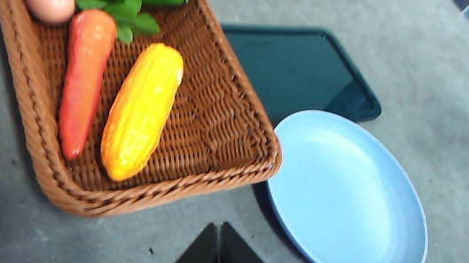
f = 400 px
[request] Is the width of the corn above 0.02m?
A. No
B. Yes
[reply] B
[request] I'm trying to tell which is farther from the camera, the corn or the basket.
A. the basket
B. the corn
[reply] A
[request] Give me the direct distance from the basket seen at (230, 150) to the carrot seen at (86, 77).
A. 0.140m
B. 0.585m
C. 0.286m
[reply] A
